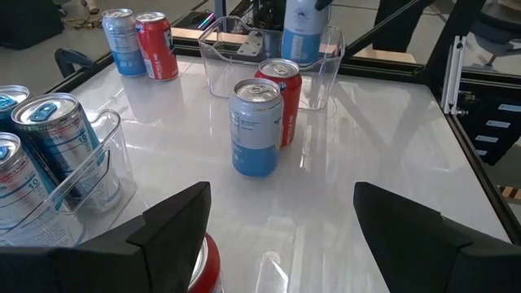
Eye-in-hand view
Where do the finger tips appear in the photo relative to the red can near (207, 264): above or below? above
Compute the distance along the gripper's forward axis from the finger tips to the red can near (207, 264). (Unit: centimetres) 3.0
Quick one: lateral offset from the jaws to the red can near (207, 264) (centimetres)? 4.4 to the left
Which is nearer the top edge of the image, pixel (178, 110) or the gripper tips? pixel (178, 110)
